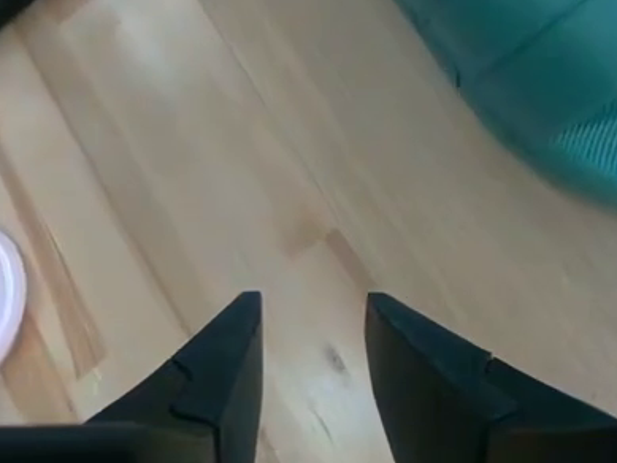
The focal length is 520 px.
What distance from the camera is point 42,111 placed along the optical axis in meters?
0.391

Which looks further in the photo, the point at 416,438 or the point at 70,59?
the point at 70,59

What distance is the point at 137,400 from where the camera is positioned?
0.062 meters

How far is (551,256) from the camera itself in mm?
304

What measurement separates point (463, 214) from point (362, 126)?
85 millimetres

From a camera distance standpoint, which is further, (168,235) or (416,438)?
(168,235)

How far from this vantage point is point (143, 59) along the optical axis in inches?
14.89

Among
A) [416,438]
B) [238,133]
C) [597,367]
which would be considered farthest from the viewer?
[238,133]

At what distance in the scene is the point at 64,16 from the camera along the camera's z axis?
0.399 metres

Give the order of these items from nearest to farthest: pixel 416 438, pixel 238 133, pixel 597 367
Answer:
pixel 416 438
pixel 597 367
pixel 238 133

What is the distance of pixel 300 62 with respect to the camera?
352 mm

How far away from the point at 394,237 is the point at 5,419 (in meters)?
0.304

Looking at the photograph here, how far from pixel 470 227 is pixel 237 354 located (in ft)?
0.863

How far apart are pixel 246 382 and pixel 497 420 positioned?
0.032 metres

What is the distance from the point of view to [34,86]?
0.396 m

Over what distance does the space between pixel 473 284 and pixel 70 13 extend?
1.190 feet

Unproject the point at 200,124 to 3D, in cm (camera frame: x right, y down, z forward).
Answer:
(-7.6, -7.5, 36.1)

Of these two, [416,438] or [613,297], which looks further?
[613,297]

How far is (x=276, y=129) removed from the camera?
348mm

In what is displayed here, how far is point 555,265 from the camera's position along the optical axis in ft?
0.994

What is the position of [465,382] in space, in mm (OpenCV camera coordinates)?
(21, 20, 71)

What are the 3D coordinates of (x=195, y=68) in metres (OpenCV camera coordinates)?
(-0.082, -0.117, 0.368)
